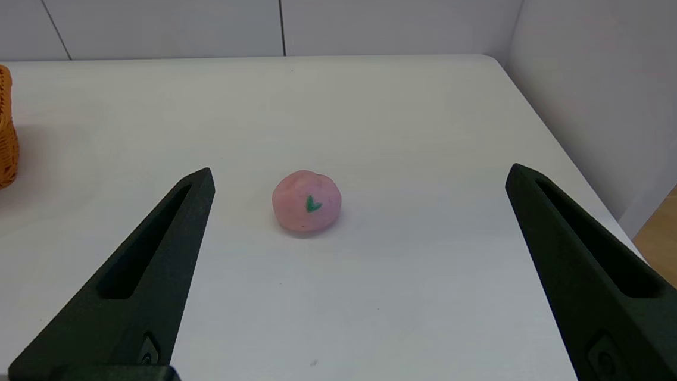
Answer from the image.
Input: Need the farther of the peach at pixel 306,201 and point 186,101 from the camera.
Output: point 186,101
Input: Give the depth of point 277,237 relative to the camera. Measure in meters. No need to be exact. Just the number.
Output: 0.34
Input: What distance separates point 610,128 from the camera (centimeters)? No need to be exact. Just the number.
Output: 42
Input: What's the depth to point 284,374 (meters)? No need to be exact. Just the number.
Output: 0.25
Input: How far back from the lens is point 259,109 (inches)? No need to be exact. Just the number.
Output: 21
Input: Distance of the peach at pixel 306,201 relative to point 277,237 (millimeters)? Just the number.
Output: 48
